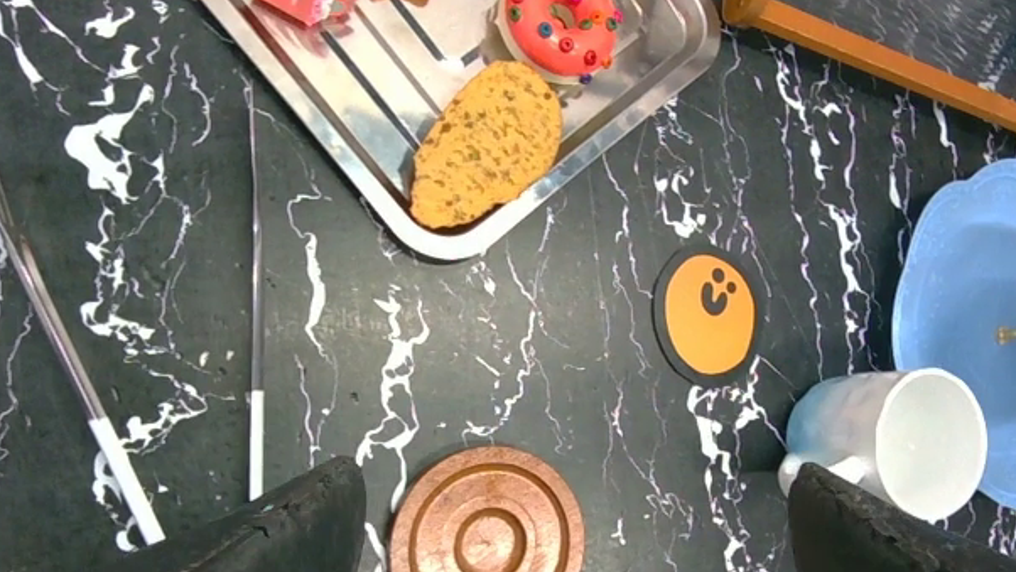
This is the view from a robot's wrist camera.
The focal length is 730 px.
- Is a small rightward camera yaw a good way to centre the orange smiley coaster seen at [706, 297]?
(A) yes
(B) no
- (A)
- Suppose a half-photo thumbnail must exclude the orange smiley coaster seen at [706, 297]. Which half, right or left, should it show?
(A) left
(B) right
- (A)
